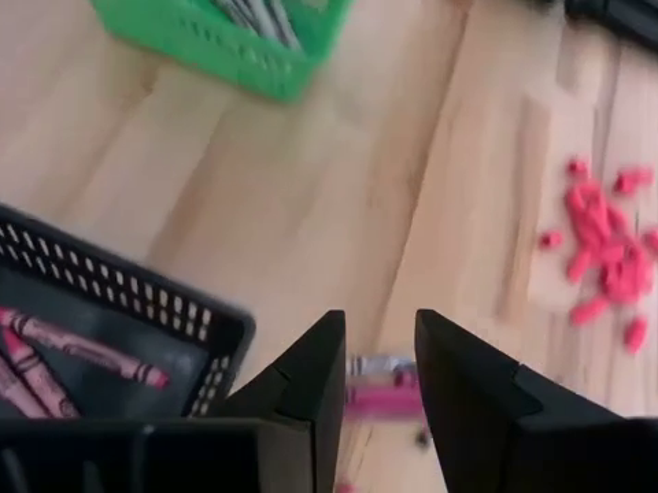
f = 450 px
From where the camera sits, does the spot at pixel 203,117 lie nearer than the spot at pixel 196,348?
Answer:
no
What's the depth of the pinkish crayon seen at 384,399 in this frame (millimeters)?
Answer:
241
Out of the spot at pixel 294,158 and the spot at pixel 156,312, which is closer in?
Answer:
spot at pixel 156,312
